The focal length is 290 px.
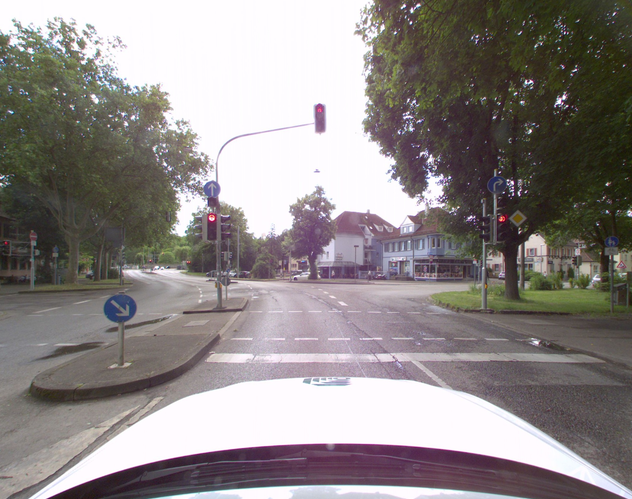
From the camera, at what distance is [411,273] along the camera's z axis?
47.4m

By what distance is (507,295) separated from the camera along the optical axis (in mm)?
14236

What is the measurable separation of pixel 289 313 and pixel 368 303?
175 inches

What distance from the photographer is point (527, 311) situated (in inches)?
400

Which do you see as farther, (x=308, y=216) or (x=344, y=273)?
(x=344, y=273)

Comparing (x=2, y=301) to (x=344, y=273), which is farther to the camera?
(x=344, y=273)

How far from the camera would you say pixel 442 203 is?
55.3ft

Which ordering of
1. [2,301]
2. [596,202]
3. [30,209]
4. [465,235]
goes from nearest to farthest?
[596,202], [465,235], [2,301], [30,209]

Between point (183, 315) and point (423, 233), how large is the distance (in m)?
40.8

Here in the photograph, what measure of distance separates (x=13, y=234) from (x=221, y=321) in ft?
110

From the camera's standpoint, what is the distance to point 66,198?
25.4m

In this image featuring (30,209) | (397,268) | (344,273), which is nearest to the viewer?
(30,209)

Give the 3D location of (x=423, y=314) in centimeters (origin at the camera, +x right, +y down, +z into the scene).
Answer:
(368, 219, 975)

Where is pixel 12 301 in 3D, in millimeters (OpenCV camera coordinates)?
(-15850, 2729, 15534)

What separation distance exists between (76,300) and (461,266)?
1799 inches

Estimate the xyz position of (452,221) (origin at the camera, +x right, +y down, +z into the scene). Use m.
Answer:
(7.43, -1.51, 15.77)

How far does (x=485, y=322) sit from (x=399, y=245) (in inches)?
1700

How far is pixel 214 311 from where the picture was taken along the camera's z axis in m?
10.3

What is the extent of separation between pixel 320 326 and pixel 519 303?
10272 mm

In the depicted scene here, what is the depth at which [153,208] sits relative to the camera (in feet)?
108

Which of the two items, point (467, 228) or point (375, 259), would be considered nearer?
point (467, 228)

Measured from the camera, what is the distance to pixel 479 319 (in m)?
8.81

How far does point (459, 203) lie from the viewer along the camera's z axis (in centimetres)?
1684
